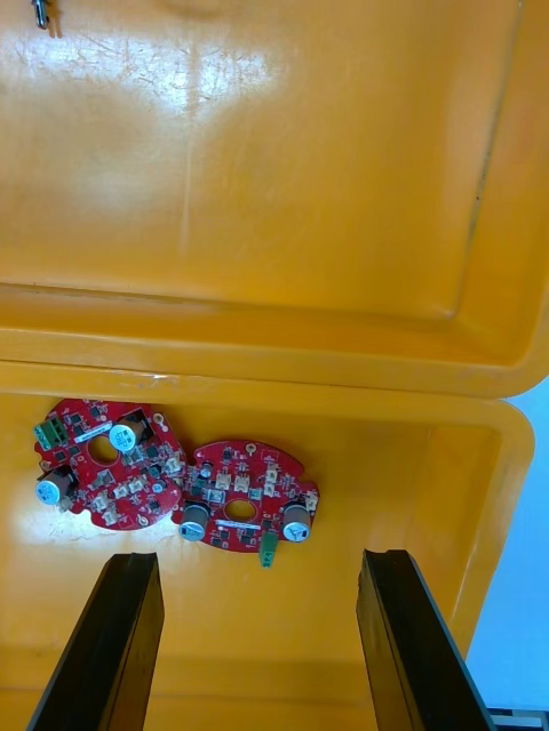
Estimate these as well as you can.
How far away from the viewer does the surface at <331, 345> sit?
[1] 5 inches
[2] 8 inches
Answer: [2]
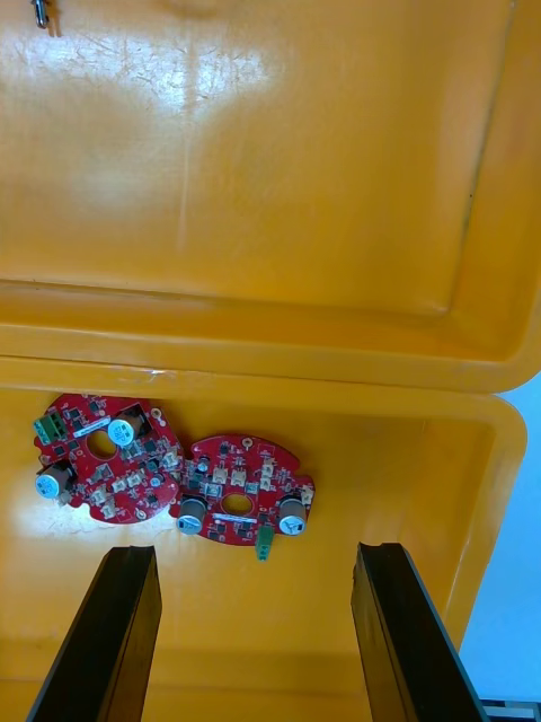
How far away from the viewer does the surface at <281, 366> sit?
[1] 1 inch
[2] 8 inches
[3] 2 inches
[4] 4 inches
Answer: [2]
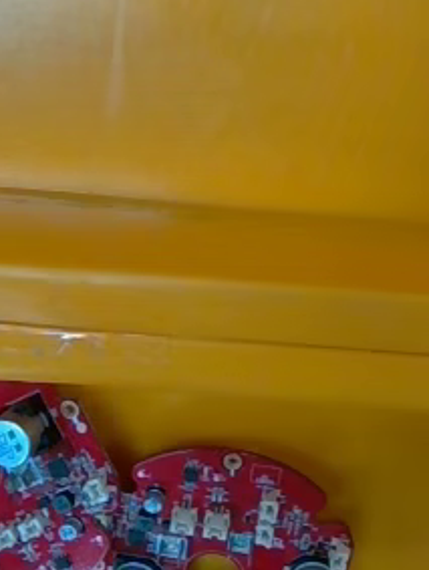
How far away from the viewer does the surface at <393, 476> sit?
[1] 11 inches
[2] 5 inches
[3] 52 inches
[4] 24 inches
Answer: [1]
